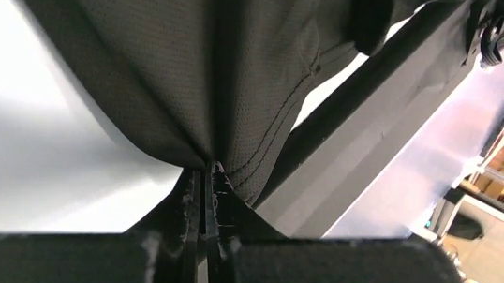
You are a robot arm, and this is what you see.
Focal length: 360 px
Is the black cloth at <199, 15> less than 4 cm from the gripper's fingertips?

No.

